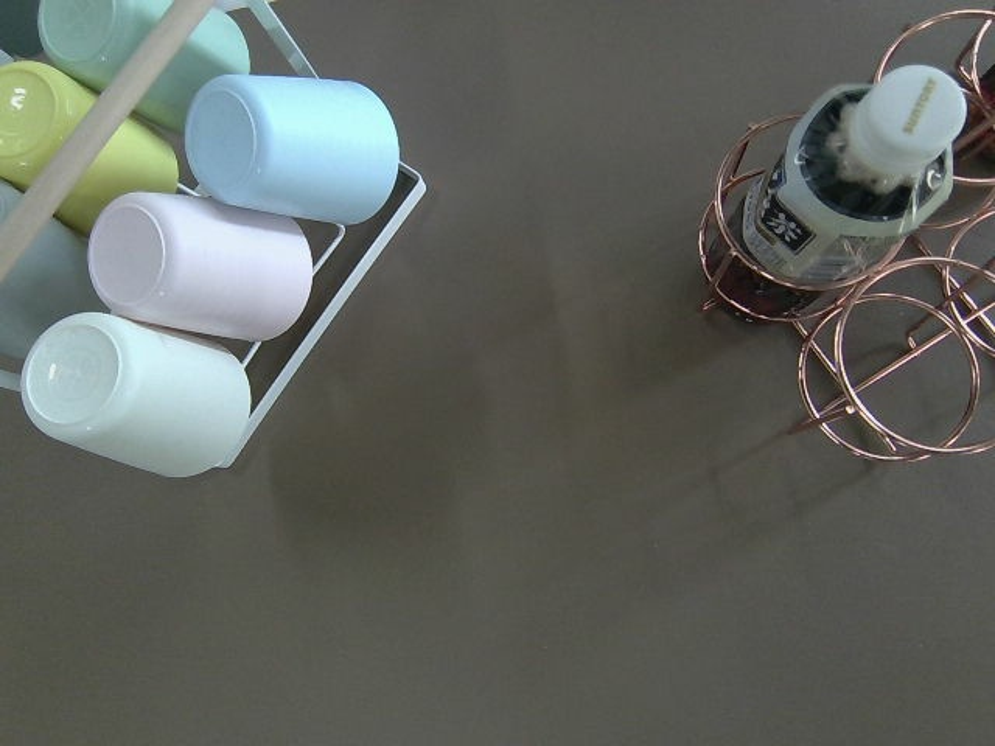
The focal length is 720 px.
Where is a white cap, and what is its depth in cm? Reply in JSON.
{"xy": [910, 117], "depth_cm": 22.7}
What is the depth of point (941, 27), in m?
0.452
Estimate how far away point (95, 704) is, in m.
0.451
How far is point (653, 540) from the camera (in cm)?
42.3
